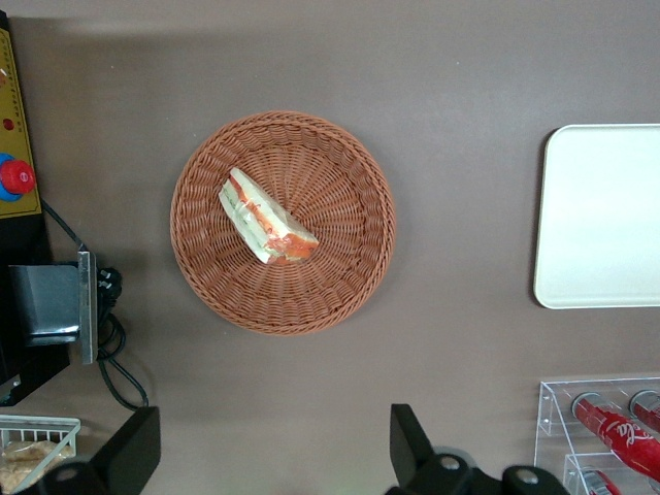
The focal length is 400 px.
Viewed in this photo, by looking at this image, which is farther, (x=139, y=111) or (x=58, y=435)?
(x=58, y=435)

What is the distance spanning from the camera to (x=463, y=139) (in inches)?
21.88

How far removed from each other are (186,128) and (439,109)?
34.8 centimetres

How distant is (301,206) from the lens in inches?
21.68

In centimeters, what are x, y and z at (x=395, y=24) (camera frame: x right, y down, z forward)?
(8.3, -30.2, 52.5)

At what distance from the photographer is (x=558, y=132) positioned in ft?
1.800

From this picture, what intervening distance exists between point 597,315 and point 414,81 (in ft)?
1.466

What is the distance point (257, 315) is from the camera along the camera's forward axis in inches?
21.95

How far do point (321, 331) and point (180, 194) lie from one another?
0.917ft

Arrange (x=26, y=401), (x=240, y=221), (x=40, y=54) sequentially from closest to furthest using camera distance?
(x=240, y=221)
(x=40, y=54)
(x=26, y=401)

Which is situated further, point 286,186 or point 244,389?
point 244,389

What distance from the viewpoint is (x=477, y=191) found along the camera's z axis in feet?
1.870

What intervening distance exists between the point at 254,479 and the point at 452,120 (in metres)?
0.638

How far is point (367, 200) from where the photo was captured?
21.26 inches

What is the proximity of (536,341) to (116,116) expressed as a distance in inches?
27.40

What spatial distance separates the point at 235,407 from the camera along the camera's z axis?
24.81 inches

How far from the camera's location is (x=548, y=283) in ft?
1.948

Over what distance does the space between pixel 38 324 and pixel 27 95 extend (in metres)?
0.306

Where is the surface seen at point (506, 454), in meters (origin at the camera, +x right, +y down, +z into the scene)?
(0.287, 0.332, 0.655)

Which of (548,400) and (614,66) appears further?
(548,400)

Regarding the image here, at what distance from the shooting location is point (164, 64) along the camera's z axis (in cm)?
52.9

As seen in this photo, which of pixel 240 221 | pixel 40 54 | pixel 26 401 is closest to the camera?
pixel 240 221

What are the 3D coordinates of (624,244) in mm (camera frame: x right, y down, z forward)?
(430, -11, 586)
